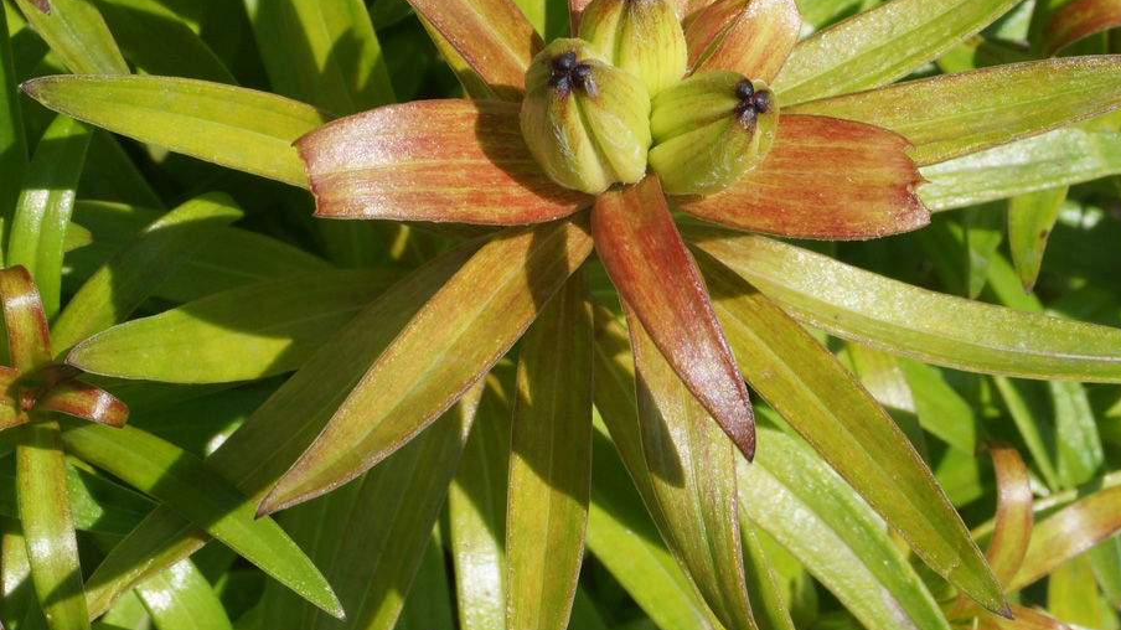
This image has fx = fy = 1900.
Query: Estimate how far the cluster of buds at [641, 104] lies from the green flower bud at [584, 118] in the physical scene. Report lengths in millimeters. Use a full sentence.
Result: As the crow flies, the green flower bud at [584, 118] to the cluster of buds at [641, 104] is 11 mm.
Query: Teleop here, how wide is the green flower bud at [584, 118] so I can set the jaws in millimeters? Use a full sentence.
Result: The width across the green flower bud at [584, 118] works out to 19 mm.
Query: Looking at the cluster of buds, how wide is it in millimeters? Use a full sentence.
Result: Edge to edge, the cluster of buds spans 37 mm.
